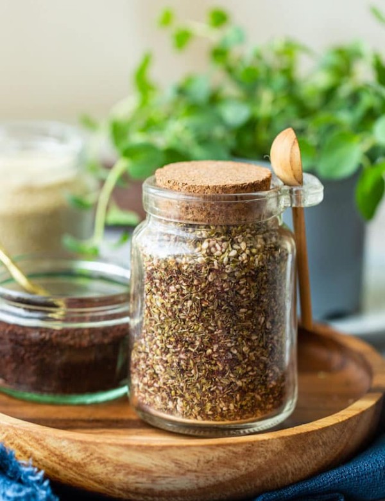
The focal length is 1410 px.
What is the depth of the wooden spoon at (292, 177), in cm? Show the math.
Edge pixels: (280, 131), (312, 326)
Real span across the line of sight ≈ 7.2 cm
Span in pixels = √((312 − 280)² + (326 − 131)²) = 198 px
Depth = focal length × real span / span in pixels = 1410 × 7.2 / 198 = 51.3 cm
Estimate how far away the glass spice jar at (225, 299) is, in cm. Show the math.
Edge pixels: (234, 162), (199, 435)
Real span across the line of sight ≈ 9.9 cm
Span in pixels = √((234 − 199)² + (435 − 162)²) = 275 px
Depth = focal length × real span / span in pixels = 1410 × 9.9 / 275 = 50.8 cm
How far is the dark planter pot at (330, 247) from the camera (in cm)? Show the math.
Edge pixels: (331, 179), (342, 317)
Real span across the line of sight ≈ 6.6 cm
Span in pixels = √((342 − 331)² + (317 − 179)²) = 138 px
Depth = focal length × real span / span in pixels = 1410 × 6.6 / 138 = 67.4 cm
